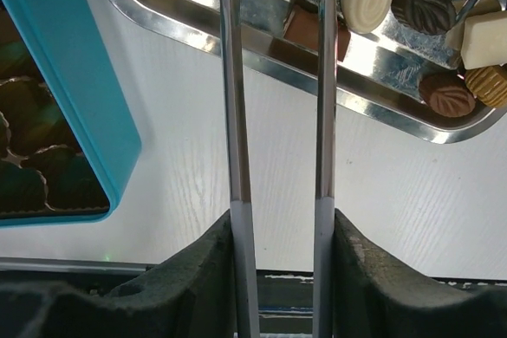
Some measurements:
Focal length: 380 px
[request] From the camera's perspective, does the hand sit right or left of the chocolate at <424, 10>?
[reply] left
[request] Does moving the gripper forward 8 in result in the fingertips passing the chocolate at <424, 10>? Yes or no?
[reply] yes
